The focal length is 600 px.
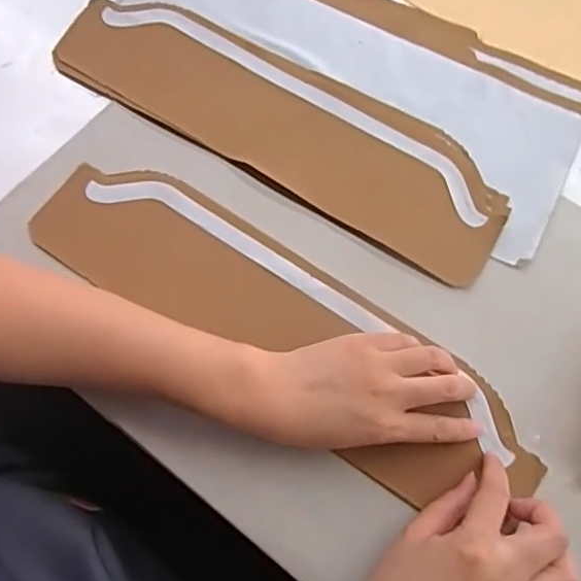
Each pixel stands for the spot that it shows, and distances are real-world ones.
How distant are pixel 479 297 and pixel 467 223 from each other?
63 mm

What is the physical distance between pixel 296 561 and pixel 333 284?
0.199 m

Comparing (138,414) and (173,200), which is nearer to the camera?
(138,414)

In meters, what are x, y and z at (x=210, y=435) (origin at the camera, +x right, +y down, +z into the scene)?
(-0.056, 0.101, 0.422)

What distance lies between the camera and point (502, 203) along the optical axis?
48.8cm

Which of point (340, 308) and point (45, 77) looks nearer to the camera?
point (340, 308)

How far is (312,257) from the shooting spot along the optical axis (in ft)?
1.565

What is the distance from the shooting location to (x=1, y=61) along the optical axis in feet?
1.743

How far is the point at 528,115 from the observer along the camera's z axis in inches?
20.56

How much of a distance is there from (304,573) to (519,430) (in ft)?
0.591

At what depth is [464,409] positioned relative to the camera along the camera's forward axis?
1.393 ft

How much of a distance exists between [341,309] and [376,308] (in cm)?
2.7

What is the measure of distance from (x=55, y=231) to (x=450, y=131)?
13.38 inches

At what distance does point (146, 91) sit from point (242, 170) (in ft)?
0.376

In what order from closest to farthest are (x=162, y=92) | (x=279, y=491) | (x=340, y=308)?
(x=279, y=491) → (x=340, y=308) → (x=162, y=92)

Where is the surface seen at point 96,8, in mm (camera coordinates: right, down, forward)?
(-178, -258, 544)

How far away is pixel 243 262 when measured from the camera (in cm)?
47.8

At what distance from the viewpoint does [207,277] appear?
47.2 centimetres

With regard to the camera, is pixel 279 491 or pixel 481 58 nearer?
pixel 279 491

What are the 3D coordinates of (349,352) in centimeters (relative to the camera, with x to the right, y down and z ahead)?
(3.9, 4.1, 39.9)

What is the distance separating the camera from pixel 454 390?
397mm

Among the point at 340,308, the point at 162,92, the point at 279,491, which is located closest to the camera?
the point at 279,491

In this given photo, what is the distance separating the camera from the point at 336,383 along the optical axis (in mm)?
388
